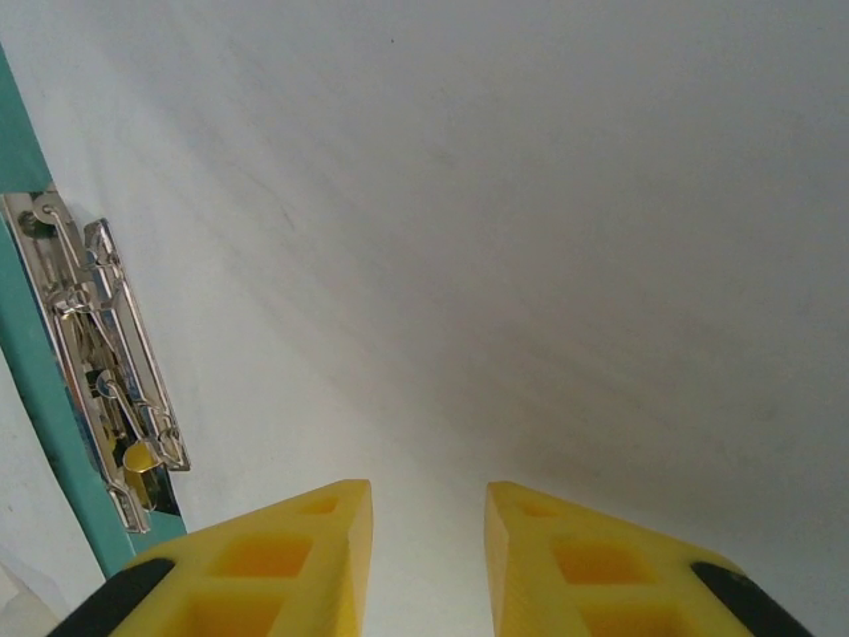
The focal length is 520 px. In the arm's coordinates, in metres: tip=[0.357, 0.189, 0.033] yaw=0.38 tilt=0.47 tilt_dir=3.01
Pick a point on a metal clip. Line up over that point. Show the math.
Metal clip: at (77, 279)
Going straight down, the gripper lands at: (460, 463)
Error right in the image: about -0.111 m
Error up in the image: about 0.030 m
Image right, in the arm's axes = (cos(yaw), sin(yaw)) = (cos(0.38), sin(0.38)) = (0.929, 0.371)
Image up, in the arm's axes = (-sin(yaw), cos(yaw)) = (-0.371, 0.929)
Move = error right * image right + error up * image up = -0.111 * (0.929, 0.371) + 0.030 * (-0.371, 0.929) = (-0.114, -0.013) m
Goal = tip + move = (0.357, 0.189) + (-0.114, -0.013) = (0.243, 0.176) m
Distance to move = sqrt((-0.114)^2 + (-0.013)^2) = 0.115 m
Already lined up (within 0.02 m)? 0.115 >= 0.02, so no
